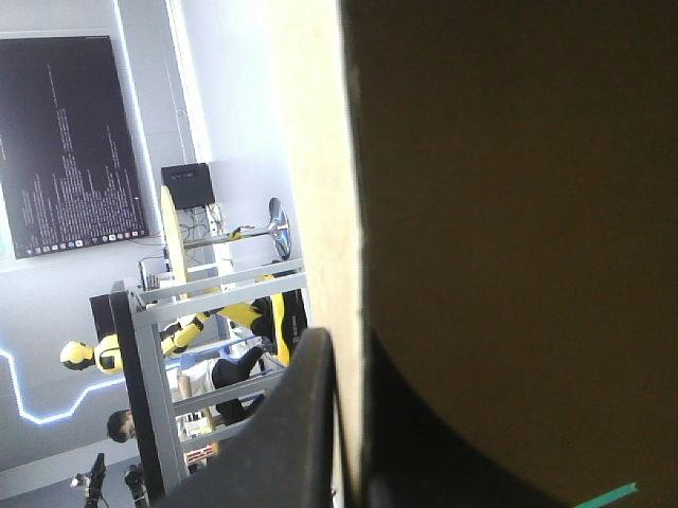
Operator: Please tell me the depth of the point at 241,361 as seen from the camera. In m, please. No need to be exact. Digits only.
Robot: 4.5
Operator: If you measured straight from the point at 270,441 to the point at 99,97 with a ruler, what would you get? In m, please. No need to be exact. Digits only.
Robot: 6.1
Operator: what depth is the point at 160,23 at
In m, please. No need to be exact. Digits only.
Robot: 5.4
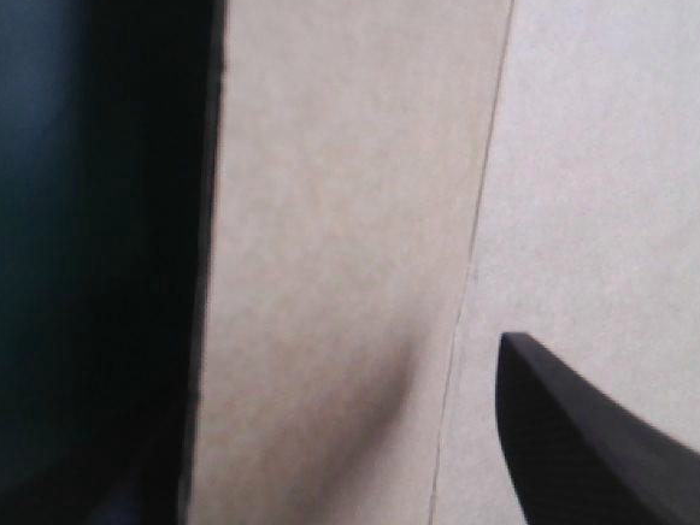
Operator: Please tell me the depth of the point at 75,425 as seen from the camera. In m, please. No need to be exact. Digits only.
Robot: 0.1
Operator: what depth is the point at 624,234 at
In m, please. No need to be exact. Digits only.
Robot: 0.2
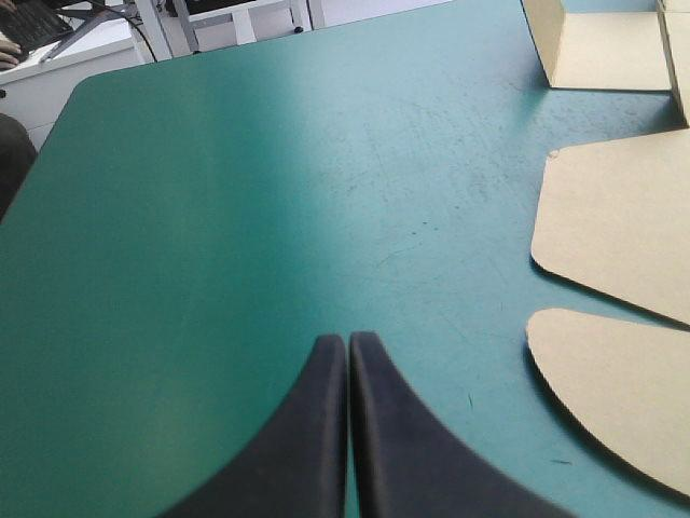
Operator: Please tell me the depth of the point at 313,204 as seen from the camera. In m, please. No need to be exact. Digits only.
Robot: 0.4
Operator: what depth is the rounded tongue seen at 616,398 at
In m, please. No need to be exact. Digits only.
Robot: 0.3
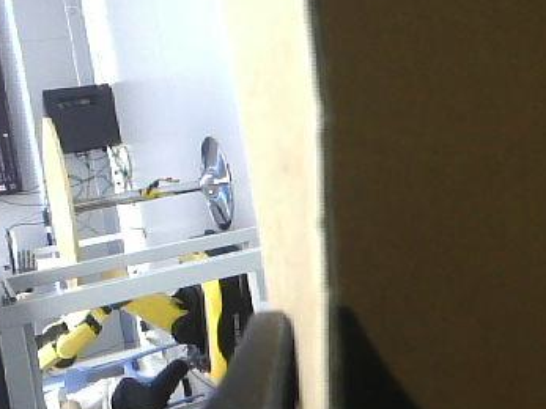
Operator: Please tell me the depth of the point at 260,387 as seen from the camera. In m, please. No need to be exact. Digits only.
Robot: 0.1
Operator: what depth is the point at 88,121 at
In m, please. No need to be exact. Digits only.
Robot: 5.4
